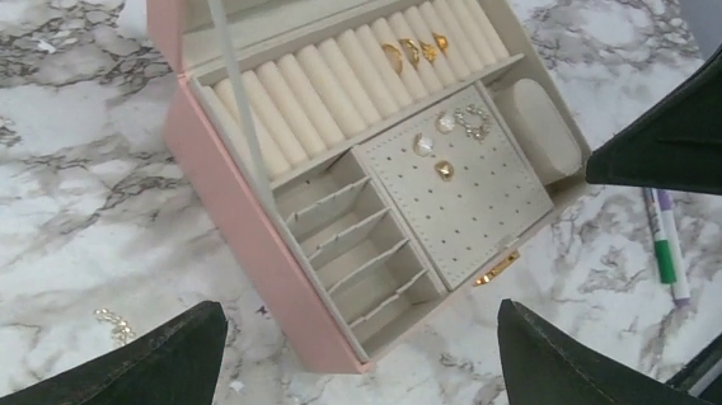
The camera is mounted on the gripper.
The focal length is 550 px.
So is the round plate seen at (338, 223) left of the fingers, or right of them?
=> I can't answer that: there isn't a round plate in the photo.
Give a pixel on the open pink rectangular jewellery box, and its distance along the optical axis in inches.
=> (238, 225), 11.9 in
